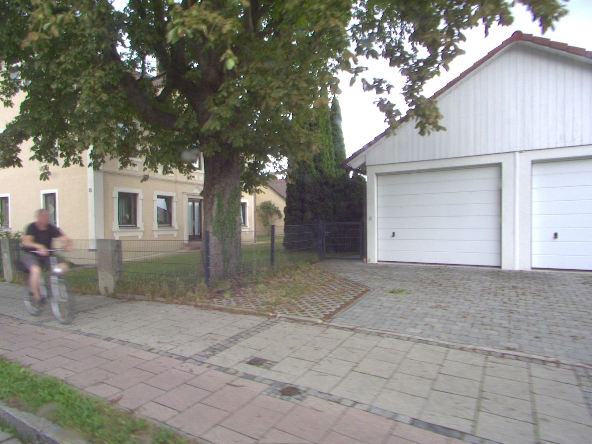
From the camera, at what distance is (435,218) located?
909cm

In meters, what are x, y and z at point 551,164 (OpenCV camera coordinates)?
(5.38, -1.18, 7.98)

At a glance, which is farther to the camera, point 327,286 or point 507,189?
point 507,189

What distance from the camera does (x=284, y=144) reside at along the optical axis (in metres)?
6.39

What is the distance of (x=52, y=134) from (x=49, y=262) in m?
3.60

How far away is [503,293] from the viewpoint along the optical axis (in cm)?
633

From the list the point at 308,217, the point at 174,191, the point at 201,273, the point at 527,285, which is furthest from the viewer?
the point at 174,191

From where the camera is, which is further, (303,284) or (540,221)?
(540,221)

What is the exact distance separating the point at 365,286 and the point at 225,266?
2860mm

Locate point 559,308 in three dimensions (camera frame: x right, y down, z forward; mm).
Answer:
(3770, 1200, 5396)

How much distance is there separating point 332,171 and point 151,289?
10587 millimetres

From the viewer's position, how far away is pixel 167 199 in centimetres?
1704

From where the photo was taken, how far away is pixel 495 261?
27.8ft

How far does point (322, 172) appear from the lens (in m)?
15.1

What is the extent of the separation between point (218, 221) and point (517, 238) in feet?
21.1

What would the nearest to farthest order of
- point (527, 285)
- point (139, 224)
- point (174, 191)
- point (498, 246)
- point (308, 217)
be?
point (527, 285) < point (498, 246) < point (308, 217) < point (139, 224) < point (174, 191)

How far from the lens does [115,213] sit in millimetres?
13914

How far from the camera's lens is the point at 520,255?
26.5ft

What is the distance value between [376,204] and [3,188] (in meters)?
16.9

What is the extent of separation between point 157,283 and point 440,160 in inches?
272

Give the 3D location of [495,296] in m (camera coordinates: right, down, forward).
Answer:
(3.28, 1.18, 6.13)

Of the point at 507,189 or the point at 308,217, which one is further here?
the point at 308,217

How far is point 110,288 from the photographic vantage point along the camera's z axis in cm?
716
